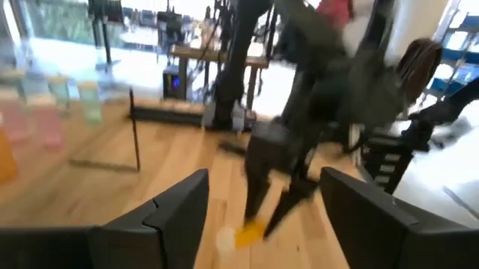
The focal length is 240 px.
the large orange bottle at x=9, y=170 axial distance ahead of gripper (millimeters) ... 117
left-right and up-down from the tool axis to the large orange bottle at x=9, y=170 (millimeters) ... left by 243 / down by 59
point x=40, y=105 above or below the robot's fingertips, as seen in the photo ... above
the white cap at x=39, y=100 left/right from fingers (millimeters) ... left by 243
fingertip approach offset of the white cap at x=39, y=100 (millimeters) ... 175
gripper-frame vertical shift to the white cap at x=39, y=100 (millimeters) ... up by 1
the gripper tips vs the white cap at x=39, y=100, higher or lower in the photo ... lower
